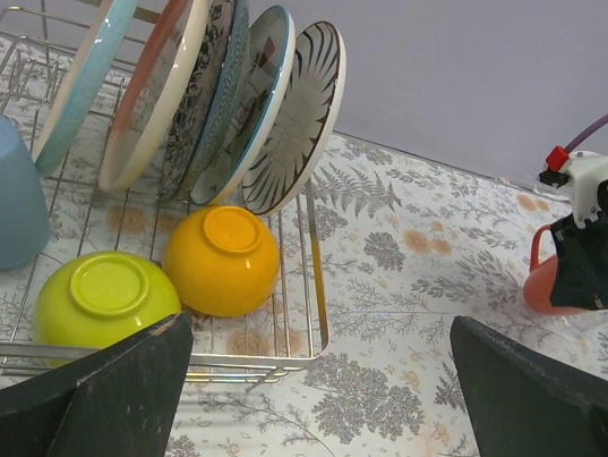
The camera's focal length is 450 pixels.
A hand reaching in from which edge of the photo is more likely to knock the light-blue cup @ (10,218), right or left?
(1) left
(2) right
1
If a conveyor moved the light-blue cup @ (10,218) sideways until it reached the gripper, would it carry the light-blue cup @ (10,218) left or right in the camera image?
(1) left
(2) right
2
